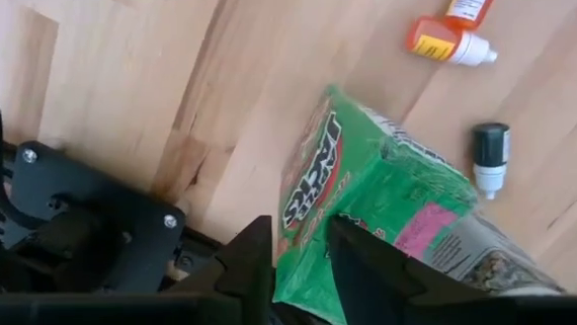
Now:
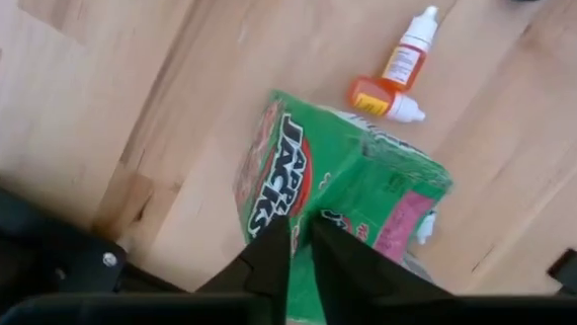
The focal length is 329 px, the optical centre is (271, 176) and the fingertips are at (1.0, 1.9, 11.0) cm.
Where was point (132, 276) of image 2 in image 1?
[191, 238]
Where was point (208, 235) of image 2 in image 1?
[261, 196]
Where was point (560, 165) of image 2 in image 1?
out of view
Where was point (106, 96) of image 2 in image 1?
[157, 59]
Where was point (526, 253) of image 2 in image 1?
out of view
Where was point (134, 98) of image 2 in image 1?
[183, 61]
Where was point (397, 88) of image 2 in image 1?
[464, 26]
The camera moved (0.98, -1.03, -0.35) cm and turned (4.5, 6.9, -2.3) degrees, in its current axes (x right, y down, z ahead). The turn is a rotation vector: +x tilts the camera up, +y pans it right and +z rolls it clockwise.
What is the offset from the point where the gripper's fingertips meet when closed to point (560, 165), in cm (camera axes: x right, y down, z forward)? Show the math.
Match in image 1: out of view, so can't triangulate
Estimated depth: about 22.4 cm
Right of the camera: about 19.9 cm
Down from the camera: about -0.7 cm
Offset = (right, down, depth) - fingertips = (19.9, -0.7, 22.4) - (1.0, 1.9, 11.0) = (18.9, -2.6, 11.4) cm
Between the fingers? no
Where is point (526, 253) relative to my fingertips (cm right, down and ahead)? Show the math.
Match in image 1: out of view, so can't triangulate
Estimated depth: about 24.5 cm
Right of the camera: about 19.2 cm
Down from the camera: about 5.8 cm
Offset = (right, down, depth) - fingertips = (19.2, 5.8, 24.5) - (1.0, 1.9, 11.0) = (18.2, 3.9, 13.5) cm
Between the fingers? no
